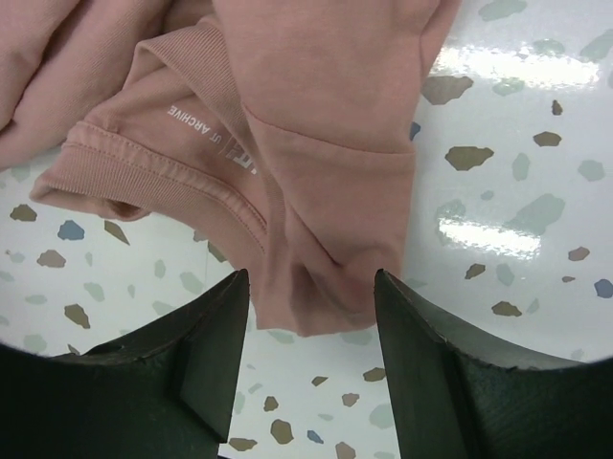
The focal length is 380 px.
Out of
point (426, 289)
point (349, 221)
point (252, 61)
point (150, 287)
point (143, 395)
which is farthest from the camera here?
point (150, 287)

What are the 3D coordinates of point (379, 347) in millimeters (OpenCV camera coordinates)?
(35, 59, 199)

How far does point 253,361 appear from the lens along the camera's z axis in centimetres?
21.8

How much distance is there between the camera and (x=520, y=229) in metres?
0.167

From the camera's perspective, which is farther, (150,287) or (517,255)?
(150,287)

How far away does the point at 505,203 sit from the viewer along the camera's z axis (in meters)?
0.165

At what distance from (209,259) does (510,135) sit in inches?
6.17

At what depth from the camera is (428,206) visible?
0.172 metres

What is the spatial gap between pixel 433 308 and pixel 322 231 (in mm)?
67

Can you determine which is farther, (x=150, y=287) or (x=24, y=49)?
(x=150, y=287)

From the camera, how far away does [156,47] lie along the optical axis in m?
0.137

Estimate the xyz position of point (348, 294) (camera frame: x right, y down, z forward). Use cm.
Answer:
(1.5, 2.6, 17.0)

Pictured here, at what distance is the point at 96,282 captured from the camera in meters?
0.224

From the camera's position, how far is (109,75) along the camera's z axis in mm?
156

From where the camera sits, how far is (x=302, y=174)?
0.491 ft

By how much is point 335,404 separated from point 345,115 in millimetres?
161

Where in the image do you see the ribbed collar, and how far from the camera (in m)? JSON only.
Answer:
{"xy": [124, 163], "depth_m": 0.152}

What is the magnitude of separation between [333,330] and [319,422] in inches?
3.00
